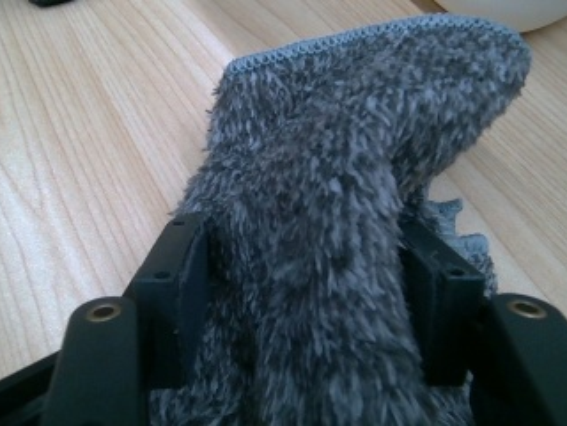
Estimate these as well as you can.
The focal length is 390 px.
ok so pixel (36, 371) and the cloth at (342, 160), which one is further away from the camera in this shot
The cloth at (342, 160)

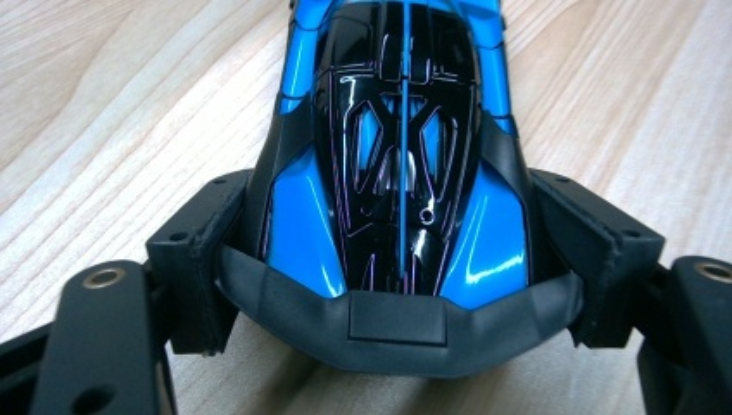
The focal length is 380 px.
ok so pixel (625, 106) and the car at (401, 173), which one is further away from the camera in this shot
Pixel (625, 106)

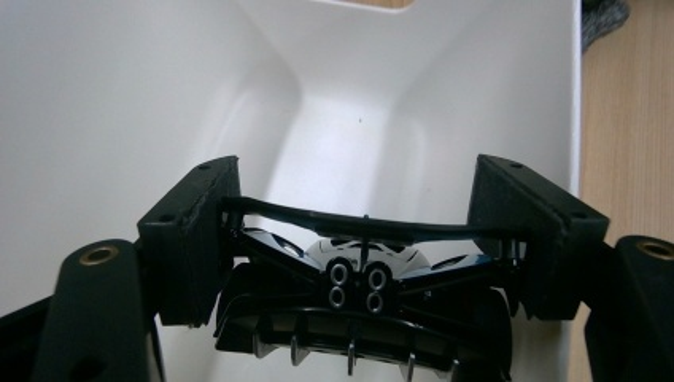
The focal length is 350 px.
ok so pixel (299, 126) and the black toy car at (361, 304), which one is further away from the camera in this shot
Pixel (299, 126)

